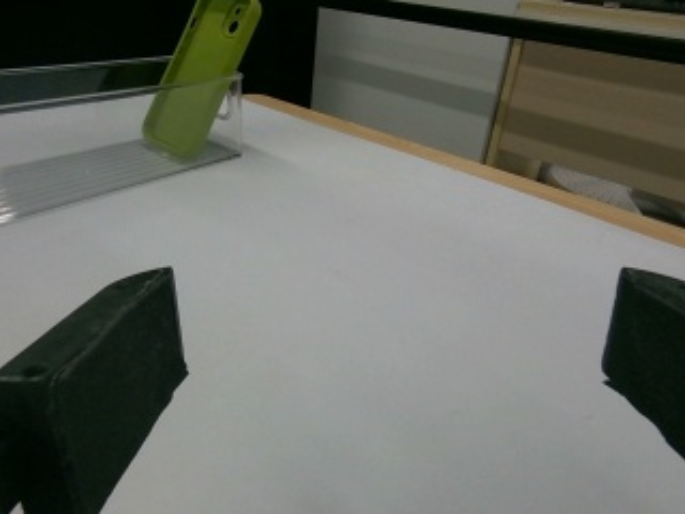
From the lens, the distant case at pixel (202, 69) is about 42.0 cm away.
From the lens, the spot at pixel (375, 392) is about 20.8 cm away.
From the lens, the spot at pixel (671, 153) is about 120.7 cm away.
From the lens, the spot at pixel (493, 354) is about 23.4 cm away.
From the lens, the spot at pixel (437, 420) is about 19.7 cm away.
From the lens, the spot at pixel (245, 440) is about 18.3 cm away.
